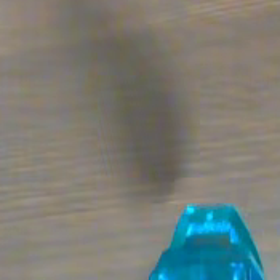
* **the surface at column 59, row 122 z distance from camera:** 0.332 metres
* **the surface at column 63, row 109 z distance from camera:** 0.332 metres
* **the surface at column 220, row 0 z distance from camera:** 0.313 metres
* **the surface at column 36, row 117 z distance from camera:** 0.335 metres
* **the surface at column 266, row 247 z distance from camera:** 0.301 metres
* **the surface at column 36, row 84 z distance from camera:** 0.336 metres
